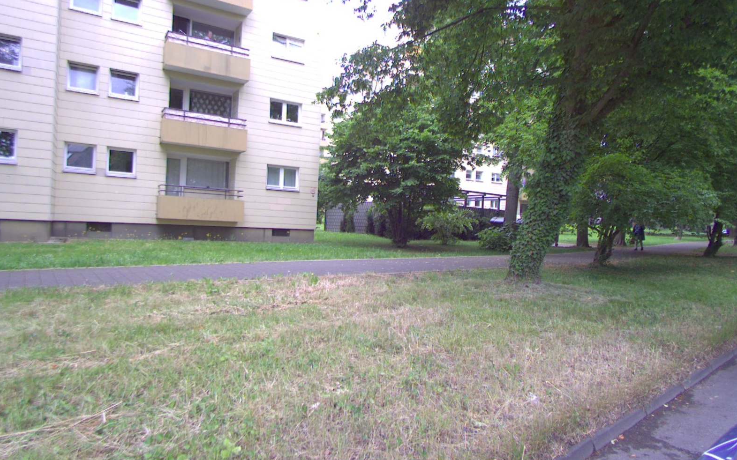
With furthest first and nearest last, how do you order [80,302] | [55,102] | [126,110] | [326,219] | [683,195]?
[326,219] → [126,110] → [55,102] → [683,195] → [80,302]

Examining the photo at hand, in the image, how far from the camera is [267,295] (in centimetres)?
671

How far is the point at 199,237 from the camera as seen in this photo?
1746 cm

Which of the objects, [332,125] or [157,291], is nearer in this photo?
[157,291]

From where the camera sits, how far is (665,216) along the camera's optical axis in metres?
10.7

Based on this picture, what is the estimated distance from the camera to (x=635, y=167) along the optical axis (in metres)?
11.9

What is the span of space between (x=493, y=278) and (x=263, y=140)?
11983mm

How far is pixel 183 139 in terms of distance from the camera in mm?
16314

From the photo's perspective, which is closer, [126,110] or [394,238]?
[126,110]

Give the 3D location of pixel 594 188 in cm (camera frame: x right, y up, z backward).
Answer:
(532, 94, -1129)

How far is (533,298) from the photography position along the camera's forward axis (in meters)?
7.28

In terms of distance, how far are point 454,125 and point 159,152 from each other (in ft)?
36.6

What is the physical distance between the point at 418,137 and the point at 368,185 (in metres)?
3.28

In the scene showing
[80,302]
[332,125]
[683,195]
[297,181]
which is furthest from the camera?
[297,181]

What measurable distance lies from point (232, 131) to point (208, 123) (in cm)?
91

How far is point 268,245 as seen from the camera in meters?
15.9

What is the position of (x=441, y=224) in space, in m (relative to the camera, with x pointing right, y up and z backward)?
(3.47, 0.29, -22.59)

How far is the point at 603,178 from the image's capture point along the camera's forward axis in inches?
464

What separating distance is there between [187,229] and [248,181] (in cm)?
297

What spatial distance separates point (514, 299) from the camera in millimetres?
7132

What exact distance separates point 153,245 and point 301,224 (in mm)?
6905

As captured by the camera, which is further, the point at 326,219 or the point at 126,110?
the point at 326,219

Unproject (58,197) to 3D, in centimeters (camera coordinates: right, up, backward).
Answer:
(-1033, 102, -1499)
